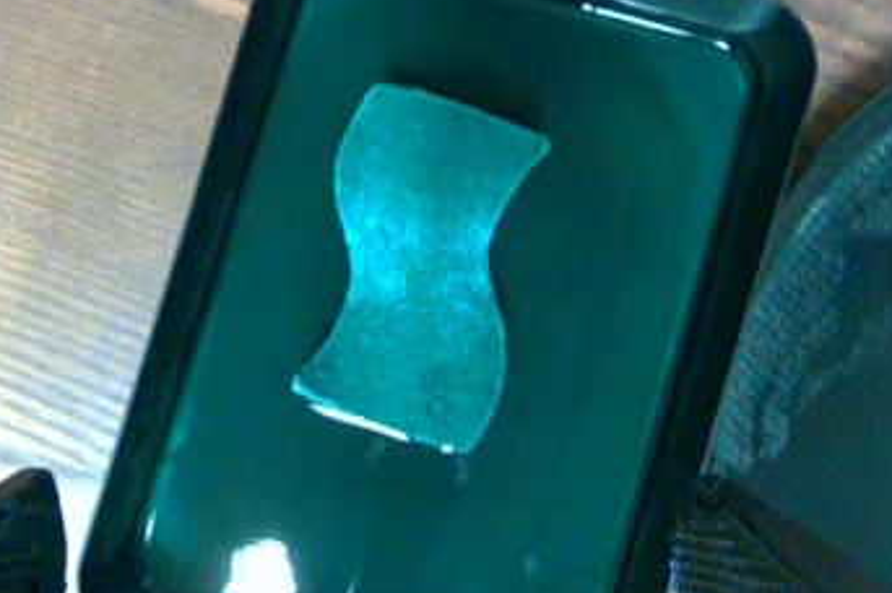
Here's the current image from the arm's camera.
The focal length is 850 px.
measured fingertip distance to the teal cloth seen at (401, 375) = 195 mm
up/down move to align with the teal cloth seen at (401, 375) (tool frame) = down by 103 mm
